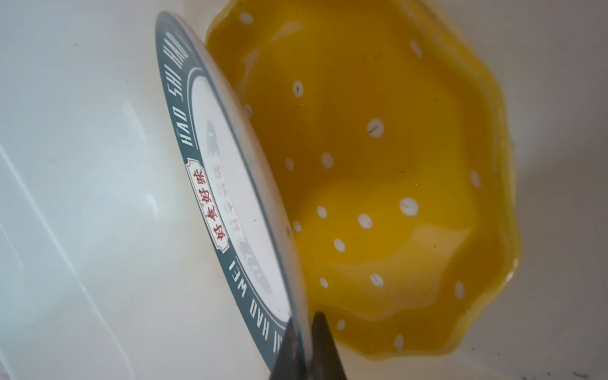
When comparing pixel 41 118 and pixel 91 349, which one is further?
pixel 91 349

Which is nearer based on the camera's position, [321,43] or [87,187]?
[321,43]

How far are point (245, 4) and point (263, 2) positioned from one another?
1.0cm

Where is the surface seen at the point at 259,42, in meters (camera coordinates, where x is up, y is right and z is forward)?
(0.071, -0.023, 0.126)

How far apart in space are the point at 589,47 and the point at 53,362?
30.8 centimetres

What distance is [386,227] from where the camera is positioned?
124 millimetres

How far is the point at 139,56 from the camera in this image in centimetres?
15.5

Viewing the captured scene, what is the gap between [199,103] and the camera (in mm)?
147

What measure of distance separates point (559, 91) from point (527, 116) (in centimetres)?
1.1

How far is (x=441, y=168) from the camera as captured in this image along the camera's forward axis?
99 mm

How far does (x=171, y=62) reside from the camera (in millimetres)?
138

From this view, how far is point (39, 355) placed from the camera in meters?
0.163

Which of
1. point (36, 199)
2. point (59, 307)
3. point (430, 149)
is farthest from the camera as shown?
point (59, 307)

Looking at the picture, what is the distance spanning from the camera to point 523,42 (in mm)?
88

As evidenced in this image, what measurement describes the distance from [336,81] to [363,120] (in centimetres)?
2.1

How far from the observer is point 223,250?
19.3cm

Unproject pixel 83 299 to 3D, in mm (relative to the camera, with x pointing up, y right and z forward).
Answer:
(-75, -161, 181)

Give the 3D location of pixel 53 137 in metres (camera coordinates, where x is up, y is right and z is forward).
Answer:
(0.029, -0.150, 0.147)

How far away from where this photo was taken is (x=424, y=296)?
0.119 meters

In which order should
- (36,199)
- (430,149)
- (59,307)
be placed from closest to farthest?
(430,149) < (36,199) < (59,307)

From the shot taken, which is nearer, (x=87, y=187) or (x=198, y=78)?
(x=198, y=78)

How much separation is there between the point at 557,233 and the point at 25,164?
274 mm

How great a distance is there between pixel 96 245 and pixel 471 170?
238 mm
